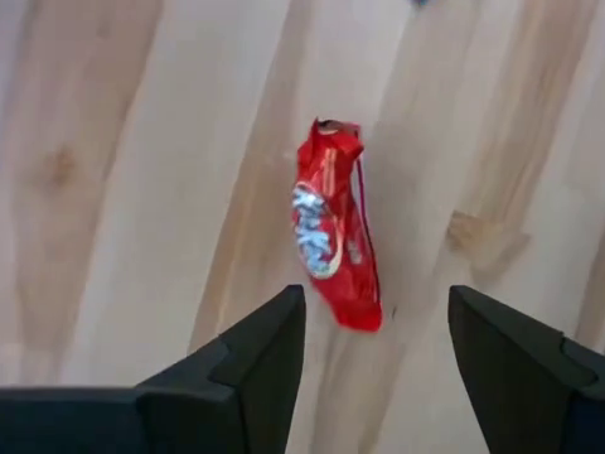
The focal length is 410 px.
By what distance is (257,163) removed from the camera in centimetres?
16.4

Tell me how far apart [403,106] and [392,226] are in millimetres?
50

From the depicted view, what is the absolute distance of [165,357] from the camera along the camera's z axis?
0.171 metres

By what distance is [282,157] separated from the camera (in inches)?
6.49

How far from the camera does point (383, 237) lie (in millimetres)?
170

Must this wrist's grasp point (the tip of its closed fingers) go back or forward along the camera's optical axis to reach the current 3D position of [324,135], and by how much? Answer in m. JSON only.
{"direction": "forward", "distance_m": 0.032}

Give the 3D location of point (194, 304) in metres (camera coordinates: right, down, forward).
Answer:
(-0.043, 0.031, 0.169)

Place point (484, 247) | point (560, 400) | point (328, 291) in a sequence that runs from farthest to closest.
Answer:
1. point (484, 247)
2. point (328, 291)
3. point (560, 400)

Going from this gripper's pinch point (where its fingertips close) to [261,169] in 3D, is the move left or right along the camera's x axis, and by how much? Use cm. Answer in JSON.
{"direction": "left", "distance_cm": 3.6}

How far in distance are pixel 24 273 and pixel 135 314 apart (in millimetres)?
43

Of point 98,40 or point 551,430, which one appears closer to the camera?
point 551,430

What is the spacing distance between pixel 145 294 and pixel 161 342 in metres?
0.021

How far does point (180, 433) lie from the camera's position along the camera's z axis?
1.69 inches

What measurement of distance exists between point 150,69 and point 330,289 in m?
0.106

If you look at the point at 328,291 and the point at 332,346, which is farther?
the point at 332,346

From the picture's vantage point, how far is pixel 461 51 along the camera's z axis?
0.164m

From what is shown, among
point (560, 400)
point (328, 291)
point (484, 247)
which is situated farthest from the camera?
point (484, 247)

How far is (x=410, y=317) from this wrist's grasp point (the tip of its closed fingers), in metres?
0.075

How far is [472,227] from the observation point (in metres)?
0.172

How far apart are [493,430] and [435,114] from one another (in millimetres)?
126

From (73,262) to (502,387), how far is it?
0.512ft

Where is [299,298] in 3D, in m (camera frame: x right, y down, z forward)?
(-0.001, 0.017, 0.097)

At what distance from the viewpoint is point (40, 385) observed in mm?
170

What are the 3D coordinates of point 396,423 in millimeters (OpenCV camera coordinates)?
(43, 89, 180)

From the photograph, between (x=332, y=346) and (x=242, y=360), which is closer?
(x=242, y=360)

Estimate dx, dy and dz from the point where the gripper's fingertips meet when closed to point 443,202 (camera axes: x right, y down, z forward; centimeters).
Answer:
(4.0, -3.1, 6.2)

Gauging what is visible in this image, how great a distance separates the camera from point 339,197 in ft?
0.461
